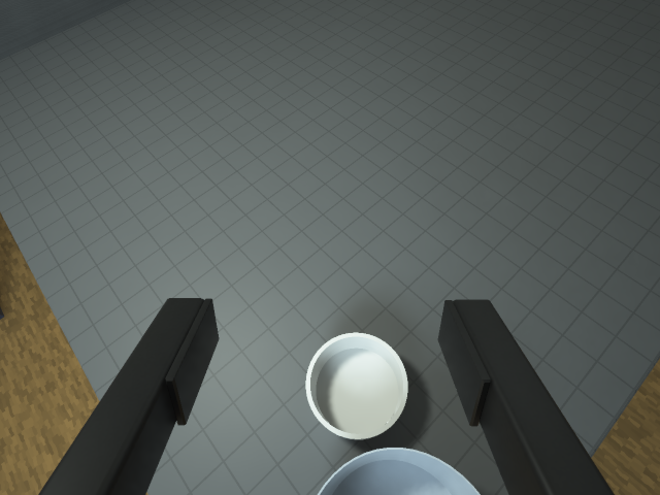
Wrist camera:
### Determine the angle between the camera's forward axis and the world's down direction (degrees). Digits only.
31

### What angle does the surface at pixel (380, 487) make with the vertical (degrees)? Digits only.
90

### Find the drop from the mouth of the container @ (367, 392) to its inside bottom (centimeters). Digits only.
3.1

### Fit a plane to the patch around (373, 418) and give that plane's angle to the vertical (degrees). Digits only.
90

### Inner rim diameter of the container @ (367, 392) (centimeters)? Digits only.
8.0

